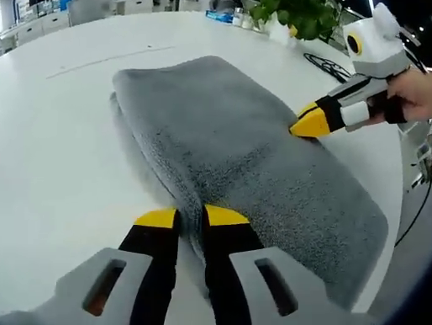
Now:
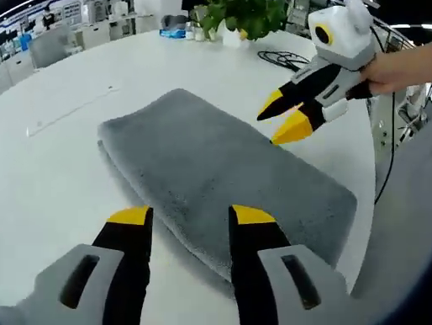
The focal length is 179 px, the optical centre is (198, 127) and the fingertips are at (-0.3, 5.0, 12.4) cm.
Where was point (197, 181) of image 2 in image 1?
[223, 159]
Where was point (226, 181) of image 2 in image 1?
[258, 169]
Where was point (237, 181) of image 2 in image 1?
[270, 171]
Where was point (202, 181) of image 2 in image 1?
[228, 161]
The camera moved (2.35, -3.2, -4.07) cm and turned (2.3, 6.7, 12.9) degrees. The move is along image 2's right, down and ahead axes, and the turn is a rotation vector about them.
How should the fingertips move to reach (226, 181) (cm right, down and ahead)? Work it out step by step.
In image 1: (258, 169)
Lens distortion: too large to triangulate
Depth ≈ 19.4 cm
Right of the camera ≈ 3.2 cm
Down from the camera ≈ 6.1 cm
Offset = (right, down, depth) - fingertips = (3.2, 6.1, 19.4) - (-0.3, 5.0, 12.4) = (3.5, 1.1, 7.0) cm
Between the fingers? no
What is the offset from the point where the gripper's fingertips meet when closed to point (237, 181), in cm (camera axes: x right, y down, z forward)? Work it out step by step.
In image 1: (270, 171)
Lens distortion: too large to triangulate
Depth ≈ 19.5 cm
Right of the camera ≈ 4.5 cm
Down from the camera ≈ 6.2 cm
Offset = (right, down, depth) - fingertips = (4.5, 6.2, 19.5) - (-0.3, 5.0, 12.4) = (4.8, 1.2, 7.1) cm
Between the fingers? no
